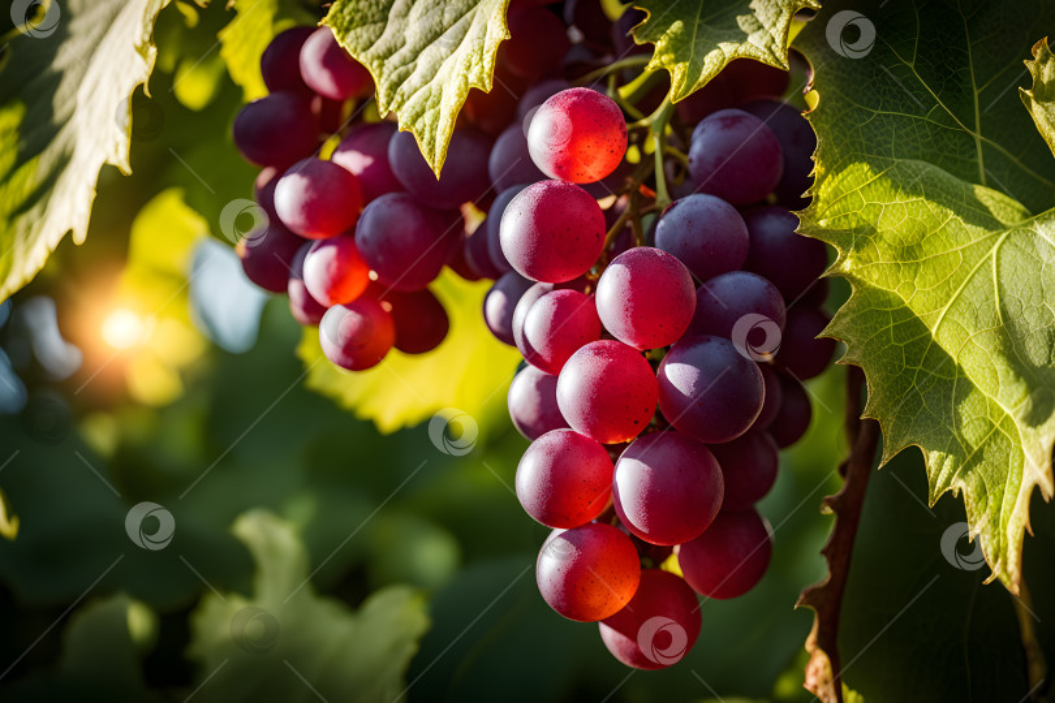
The grape cluster at pixel (657,348) has a width of sixty-four millimetres.
The depth at the grape cluster at pixel (657,348) is two hundred twenty-three millimetres.
Edge to edge, the purple grape at pixel (667,488) spans twenty millimetres.
